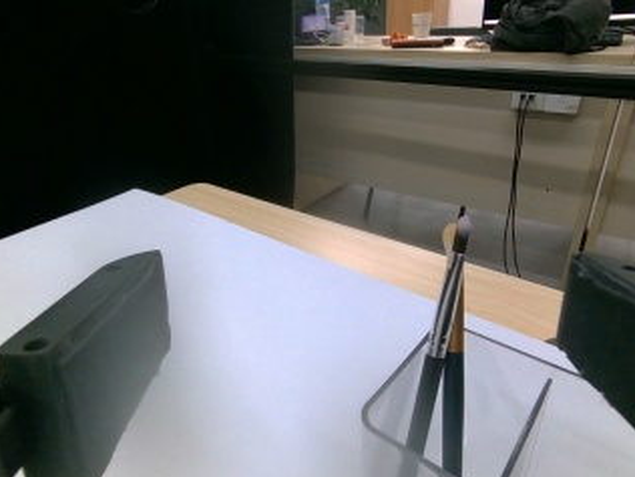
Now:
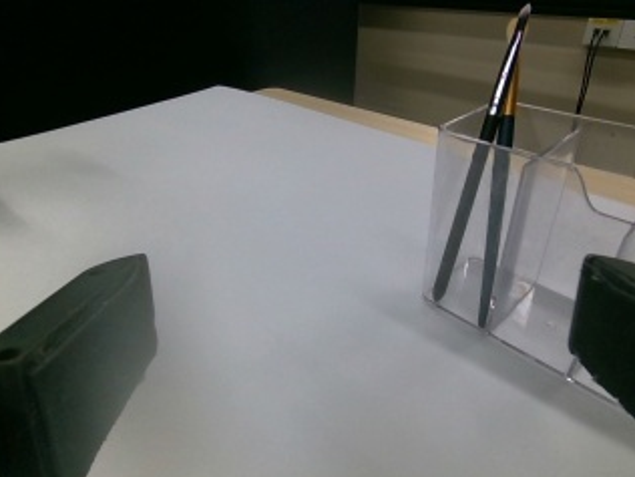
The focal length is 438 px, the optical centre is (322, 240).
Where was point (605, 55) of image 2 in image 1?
[534, 117]
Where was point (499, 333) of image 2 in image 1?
out of view
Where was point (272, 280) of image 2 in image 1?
out of view
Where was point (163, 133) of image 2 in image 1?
[59, 269]
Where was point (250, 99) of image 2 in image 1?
[169, 210]
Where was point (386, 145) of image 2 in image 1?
[320, 277]
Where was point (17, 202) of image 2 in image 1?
out of view
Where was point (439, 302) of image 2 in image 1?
out of view
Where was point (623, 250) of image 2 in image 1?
out of view
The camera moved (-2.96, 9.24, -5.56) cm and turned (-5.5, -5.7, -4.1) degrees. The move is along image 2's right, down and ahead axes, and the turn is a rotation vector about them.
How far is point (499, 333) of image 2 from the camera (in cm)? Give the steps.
In image 1: out of view, so can't triangulate
Estimated depth ≈ 21.8 cm
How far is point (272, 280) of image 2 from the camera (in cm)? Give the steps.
In image 1: out of view, so can't triangulate
Estimated depth ≈ 26.9 cm
